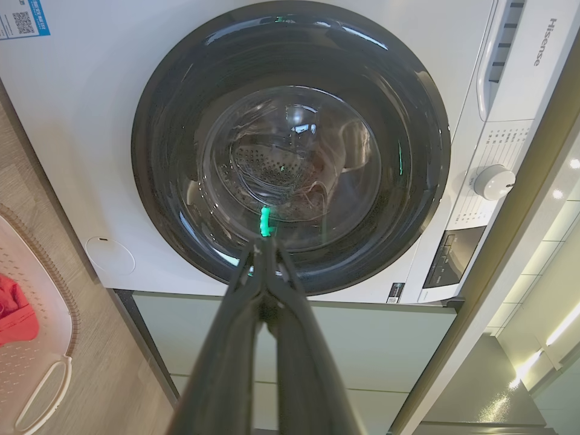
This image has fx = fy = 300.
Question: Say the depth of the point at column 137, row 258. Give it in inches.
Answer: Approx. 24.1 inches

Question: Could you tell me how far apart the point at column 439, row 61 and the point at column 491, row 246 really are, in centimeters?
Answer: Approx. 36.9 centimeters

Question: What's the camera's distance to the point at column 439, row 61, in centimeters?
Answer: Approx. 36.4 centimeters

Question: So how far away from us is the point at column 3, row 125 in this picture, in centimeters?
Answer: Approx. 44.4 centimeters

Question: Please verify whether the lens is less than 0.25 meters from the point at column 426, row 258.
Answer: No

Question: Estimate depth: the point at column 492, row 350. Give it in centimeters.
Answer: Approx. 151.3 centimeters

